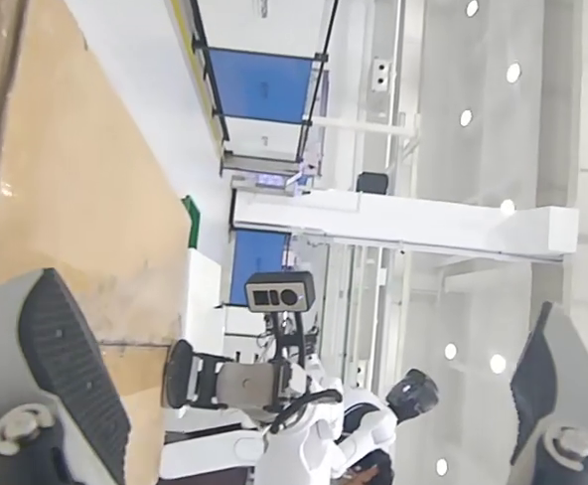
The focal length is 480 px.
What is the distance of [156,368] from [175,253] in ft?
0.319

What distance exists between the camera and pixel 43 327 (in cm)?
9.2

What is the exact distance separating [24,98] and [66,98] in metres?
0.029

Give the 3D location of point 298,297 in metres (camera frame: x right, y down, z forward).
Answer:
(0.005, 0.054, 0.464)

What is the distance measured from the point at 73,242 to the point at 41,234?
29mm

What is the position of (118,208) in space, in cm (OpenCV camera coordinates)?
(-8.9, -1.7, 24.6)

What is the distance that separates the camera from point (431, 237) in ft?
16.214

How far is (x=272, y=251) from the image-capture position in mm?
6019

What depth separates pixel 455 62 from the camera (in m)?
6.082

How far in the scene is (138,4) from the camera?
262.3cm

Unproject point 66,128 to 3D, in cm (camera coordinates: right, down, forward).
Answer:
(-8.3, -4.2, 17.7)

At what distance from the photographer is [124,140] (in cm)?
24.6

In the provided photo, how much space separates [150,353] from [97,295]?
0.130 meters

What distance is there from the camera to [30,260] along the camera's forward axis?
0.512 ft

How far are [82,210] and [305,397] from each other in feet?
0.951

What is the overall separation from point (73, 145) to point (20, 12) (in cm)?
5.1

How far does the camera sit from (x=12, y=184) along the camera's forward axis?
0.470 ft

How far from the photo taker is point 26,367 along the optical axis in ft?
0.274
